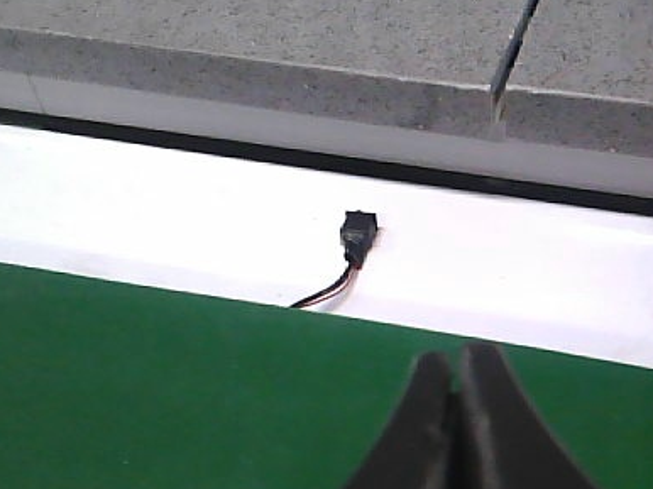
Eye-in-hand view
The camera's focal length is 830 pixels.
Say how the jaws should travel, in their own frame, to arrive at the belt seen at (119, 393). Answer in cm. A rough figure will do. Shift 15 cm left, 15 cm down and 22 cm forward.
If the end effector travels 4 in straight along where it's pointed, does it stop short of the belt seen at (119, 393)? Yes
